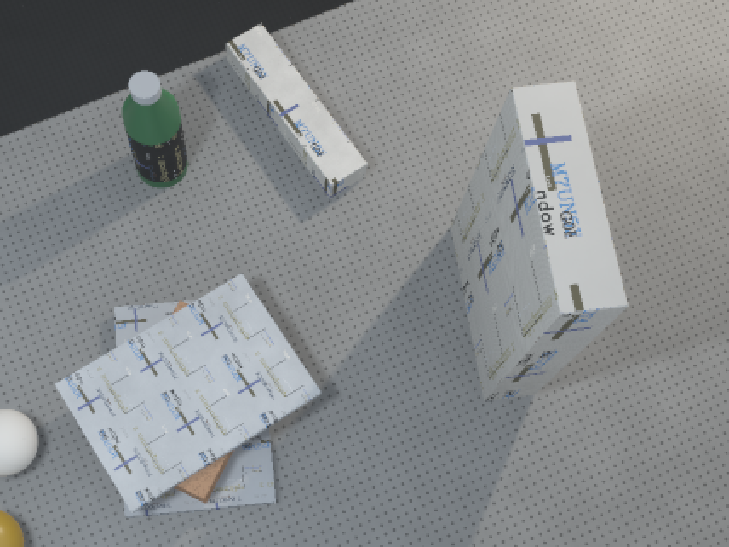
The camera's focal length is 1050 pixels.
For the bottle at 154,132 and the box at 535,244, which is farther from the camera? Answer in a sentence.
Of the two, the bottle at 154,132 and the box at 535,244, the farther is the bottle.

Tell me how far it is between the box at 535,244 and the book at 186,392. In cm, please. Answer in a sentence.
As the crow flies, the box at 535,244 to the book at 186,392 is 38.1 cm.

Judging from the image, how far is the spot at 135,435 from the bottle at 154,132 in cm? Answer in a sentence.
The spot at 135,435 and the bottle at 154,132 sit about 30.1 cm from each other.

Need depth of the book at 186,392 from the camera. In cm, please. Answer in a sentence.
The distance from the camera to the book at 186,392 is 102.8 cm.

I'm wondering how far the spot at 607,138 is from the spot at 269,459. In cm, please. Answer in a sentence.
The spot at 269,459 and the spot at 607,138 sit about 53.8 cm from each other.

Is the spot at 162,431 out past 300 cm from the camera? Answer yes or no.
No.

